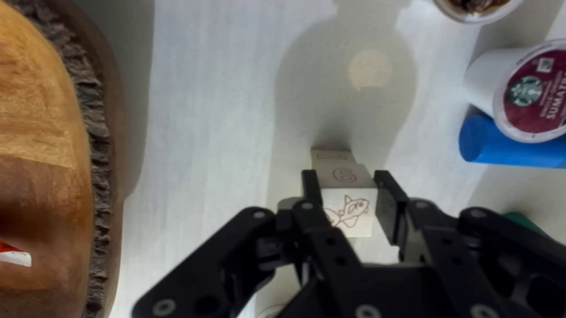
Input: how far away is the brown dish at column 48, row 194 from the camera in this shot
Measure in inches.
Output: 8.6 in
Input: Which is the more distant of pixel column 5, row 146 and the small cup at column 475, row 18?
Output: Pixel column 5, row 146
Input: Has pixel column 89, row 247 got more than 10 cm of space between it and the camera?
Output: Yes
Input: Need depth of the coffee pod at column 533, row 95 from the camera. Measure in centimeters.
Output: 15.6 cm
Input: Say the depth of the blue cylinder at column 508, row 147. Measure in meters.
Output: 0.182 m
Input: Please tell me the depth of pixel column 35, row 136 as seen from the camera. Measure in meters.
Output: 0.201 m
